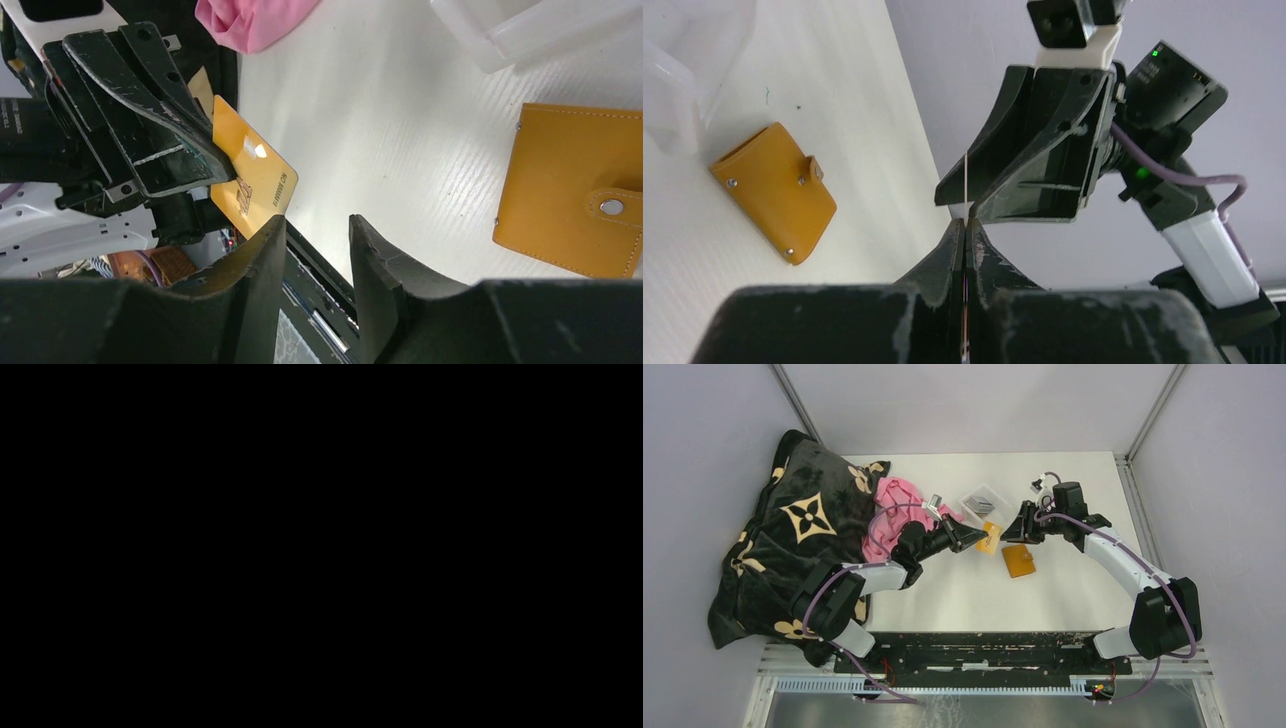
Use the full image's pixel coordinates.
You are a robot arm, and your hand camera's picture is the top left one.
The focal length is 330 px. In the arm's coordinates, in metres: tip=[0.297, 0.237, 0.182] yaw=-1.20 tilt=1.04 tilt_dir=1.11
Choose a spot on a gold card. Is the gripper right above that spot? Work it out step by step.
Gold card: pixel (254, 170)
Going straight down, the gripper lands at: (480, 175)
Error right in the picture ≈ -0.025 m
Error up in the picture ≈ 0.021 m
Picture right, in the arm's axes = (cos(yaw), sin(yaw)) = (cos(-1.20), sin(-1.20)) = (0.362, -0.932)
Picture up, in the arm's axes = (-sin(yaw), cos(yaw)) = (0.932, 0.362)
Move = error right * picture right + error up * picture up = -0.025 * (0.362, -0.932) + 0.021 * (0.932, 0.362) = (0.011, 0.031) m
New position = tip + move = (0.297, 0.237) + (0.011, 0.031) = (0.308, 0.268) m
Length of the move = sqrt(0.011^2 + 0.031^2) = 0.033 m
Lined up (within 0.02 m)? 0.033 >= 0.02, so no
